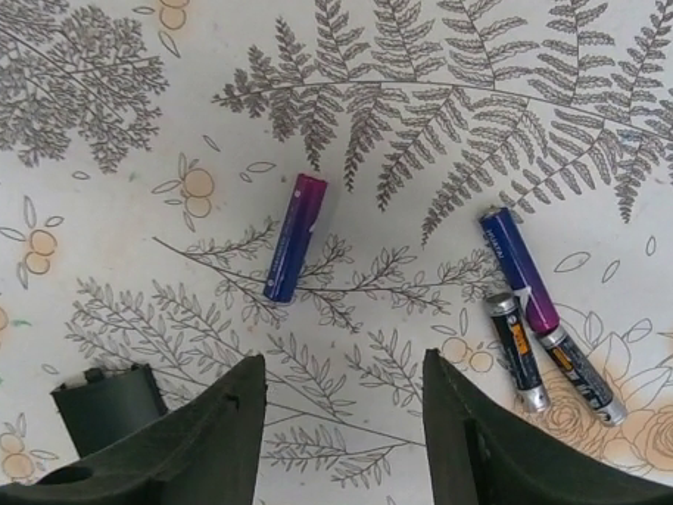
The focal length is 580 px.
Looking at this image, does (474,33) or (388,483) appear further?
(388,483)

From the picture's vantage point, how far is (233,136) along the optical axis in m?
0.194

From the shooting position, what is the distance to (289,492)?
21.6 centimetres

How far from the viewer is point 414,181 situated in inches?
7.57

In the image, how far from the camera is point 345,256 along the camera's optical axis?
0.198 meters

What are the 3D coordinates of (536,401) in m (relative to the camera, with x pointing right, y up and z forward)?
(0.068, -0.051, 0.193)

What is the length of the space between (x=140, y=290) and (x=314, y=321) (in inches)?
2.46

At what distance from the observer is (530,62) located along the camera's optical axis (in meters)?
0.183

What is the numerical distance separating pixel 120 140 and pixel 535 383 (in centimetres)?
16.2

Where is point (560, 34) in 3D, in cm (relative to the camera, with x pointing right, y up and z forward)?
(6.9, 6.7, 18.1)

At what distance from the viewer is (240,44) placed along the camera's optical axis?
189 millimetres

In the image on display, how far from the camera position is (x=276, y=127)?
0.193m

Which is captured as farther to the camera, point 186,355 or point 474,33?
point 186,355

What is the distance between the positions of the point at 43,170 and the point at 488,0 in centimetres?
15.6

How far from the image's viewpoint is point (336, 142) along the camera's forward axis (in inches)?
7.56

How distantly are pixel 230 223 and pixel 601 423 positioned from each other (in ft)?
0.487

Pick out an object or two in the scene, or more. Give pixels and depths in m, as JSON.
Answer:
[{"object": "batteries", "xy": [295, 237], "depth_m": 0.189}, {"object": "cloth", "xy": [644, 99], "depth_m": 0.183}]

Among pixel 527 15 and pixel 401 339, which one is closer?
pixel 527 15
